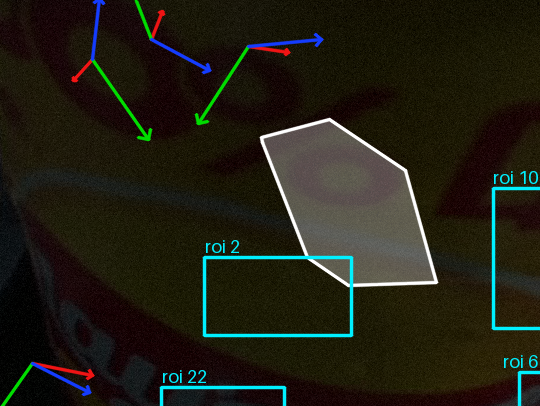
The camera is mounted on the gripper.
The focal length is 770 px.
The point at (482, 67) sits 4.3 cm from the camera.
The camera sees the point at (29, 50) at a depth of 4.8 cm.
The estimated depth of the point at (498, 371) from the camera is 6.4 cm.
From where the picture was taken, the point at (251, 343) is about 6.0 cm away.
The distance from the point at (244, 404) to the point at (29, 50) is 3.5 cm.
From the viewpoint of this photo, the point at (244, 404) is 6.6 cm away.
